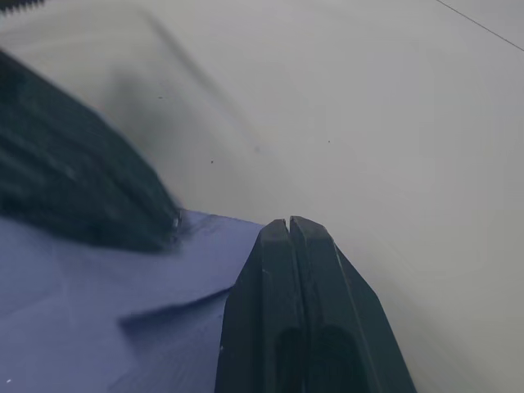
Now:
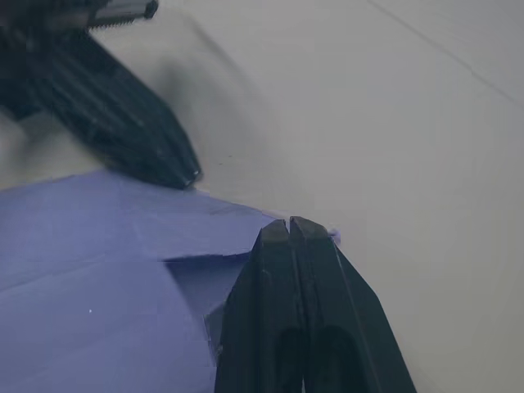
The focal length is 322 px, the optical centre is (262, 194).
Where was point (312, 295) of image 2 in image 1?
on the gripper
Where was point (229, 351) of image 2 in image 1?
on the gripper
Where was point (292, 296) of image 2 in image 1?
on the gripper
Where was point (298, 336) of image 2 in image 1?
on the gripper
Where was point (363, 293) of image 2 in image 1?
on the gripper
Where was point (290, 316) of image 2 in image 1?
on the gripper
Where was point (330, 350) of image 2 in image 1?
on the gripper
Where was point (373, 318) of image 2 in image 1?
on the gripper
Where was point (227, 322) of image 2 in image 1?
on the gripper
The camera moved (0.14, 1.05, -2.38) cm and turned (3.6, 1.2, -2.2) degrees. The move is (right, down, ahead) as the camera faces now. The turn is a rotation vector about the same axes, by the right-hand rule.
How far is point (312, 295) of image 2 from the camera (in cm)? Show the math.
Same point in image 1: it moves with the camera, so can't triangulate
Depth ≈ 6.4 cm
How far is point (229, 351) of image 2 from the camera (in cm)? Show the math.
Same point in image 1: it moves with the camera, so can't triangulate
Depth ≈ 5.8 cm
